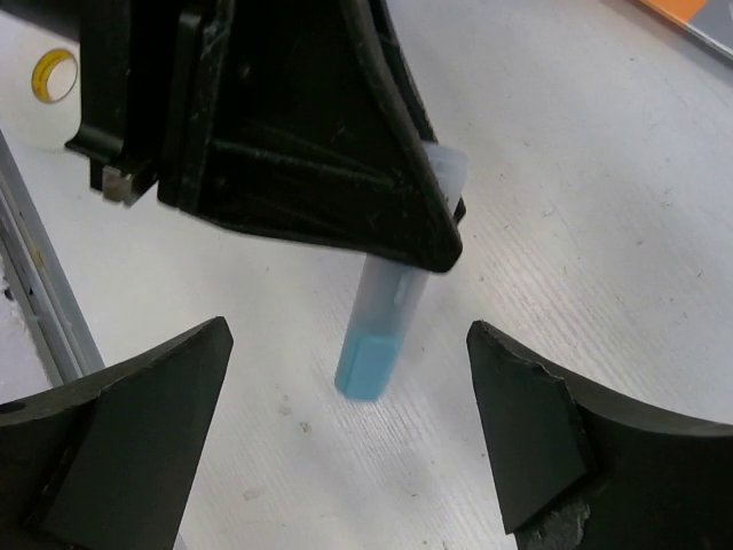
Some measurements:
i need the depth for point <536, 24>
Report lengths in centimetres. 24.7
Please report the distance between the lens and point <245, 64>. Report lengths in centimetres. 9.9
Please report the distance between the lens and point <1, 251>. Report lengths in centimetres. 33.2
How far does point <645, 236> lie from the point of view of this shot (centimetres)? 22.4
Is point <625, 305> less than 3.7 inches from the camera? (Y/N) N
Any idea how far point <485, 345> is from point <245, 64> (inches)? 3.8
